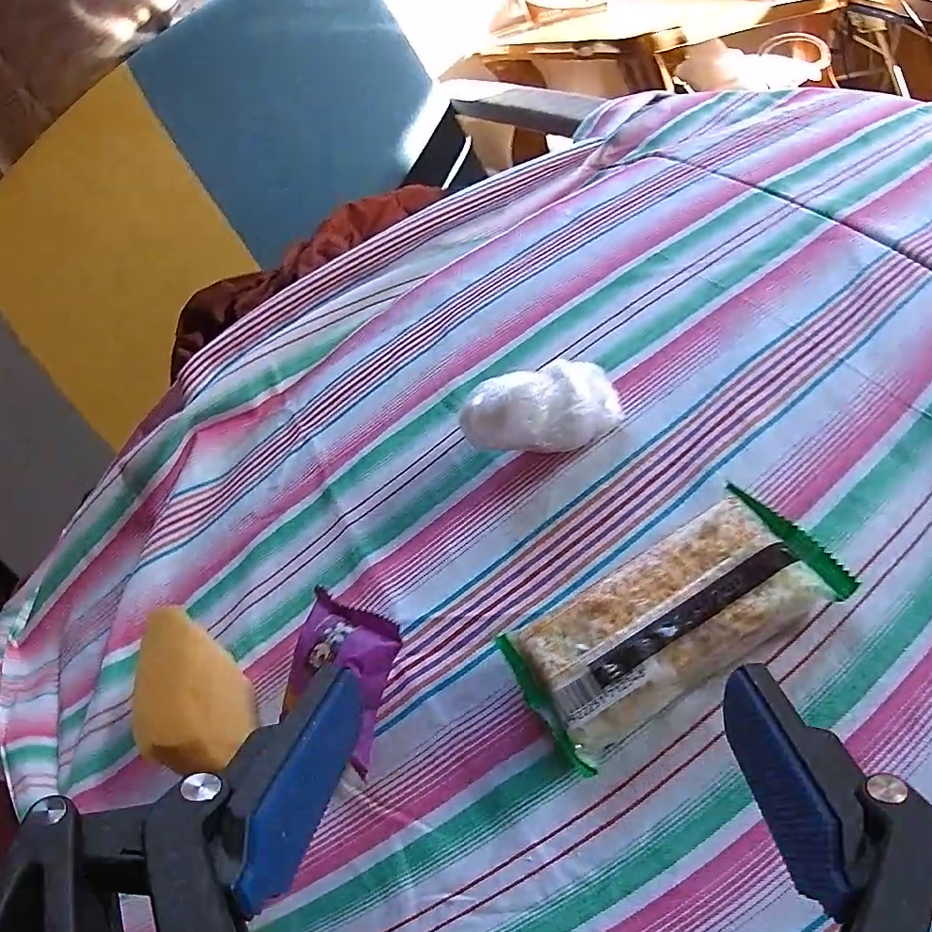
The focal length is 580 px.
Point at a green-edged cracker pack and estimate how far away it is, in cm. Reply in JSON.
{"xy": [678, 617], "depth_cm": 17.2}
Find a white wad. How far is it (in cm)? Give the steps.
Location: (541, 409)
Edge pixels: (462, 433), (617, 391)
Apparent size = sqrt((617 - 462)**2 + (433 - 391)**2) = 161 px
Physical size ~ 6.8 cm
Depth = focal length * physical size / apparent size = 580 * 6.8 / 161 = 24.5 cm
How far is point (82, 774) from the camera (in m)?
0.230
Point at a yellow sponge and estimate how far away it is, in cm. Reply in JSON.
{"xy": [188, 692], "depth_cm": 18.3}
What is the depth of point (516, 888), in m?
0.161
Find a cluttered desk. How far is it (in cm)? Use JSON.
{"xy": [650, 24], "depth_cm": 58.9}
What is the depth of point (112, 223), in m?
0.578
